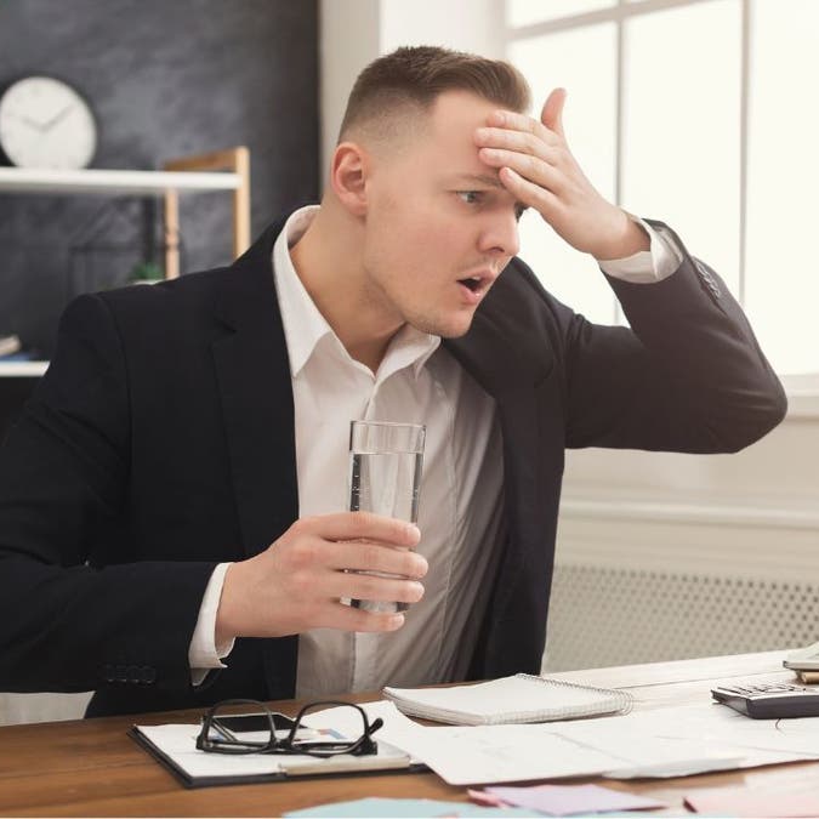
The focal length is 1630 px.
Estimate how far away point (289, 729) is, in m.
1.373
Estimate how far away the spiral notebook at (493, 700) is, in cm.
155.4
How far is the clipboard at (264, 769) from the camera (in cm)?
128.4
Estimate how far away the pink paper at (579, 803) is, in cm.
117.7
